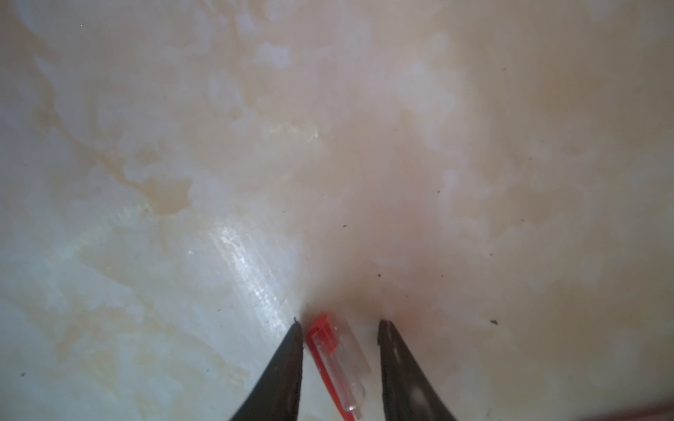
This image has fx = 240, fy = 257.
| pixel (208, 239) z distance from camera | 0.10 meters |
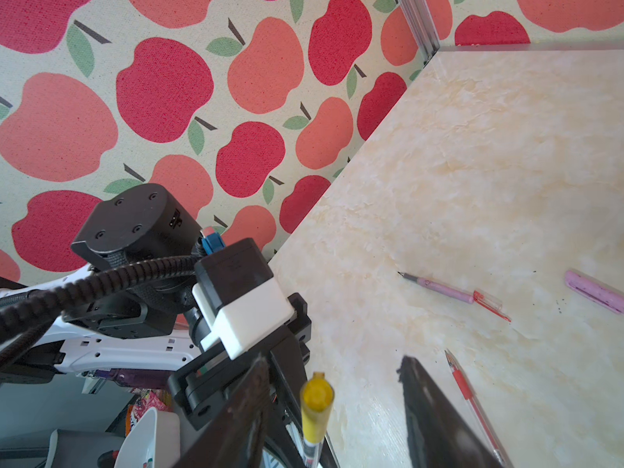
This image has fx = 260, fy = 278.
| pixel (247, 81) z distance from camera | 0.56 meters |
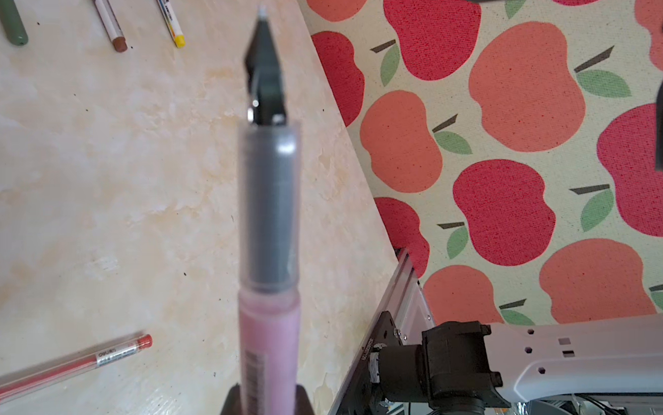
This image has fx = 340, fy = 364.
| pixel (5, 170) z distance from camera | 0.16 meters |
